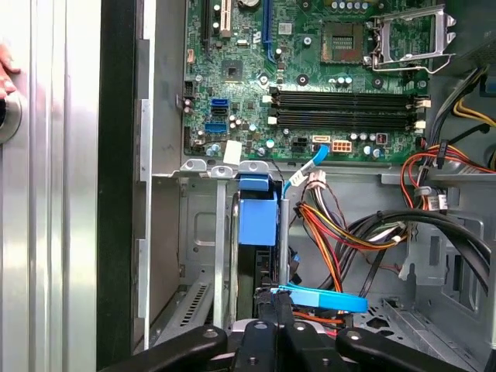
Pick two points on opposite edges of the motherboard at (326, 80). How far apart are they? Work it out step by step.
True size ≈ 24.6 cm
Edge pixels: (185, 78), (428, 82)
Size in the image = √((428 - 185)² + (82 - 78)²) = 243 px
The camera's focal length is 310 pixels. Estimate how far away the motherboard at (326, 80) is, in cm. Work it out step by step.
Distance from the camera = focal length × true size / size in the image = 310 × 24.6 / 243 = 31.4 cm
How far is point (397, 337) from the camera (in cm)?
26.0
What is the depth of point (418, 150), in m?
0.31
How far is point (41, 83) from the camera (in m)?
0.34
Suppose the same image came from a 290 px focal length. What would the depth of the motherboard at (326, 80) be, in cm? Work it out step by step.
Distance from the camera = focal length × true size / size in the image = 290 × 24.6 / 243 = 29.4 cm
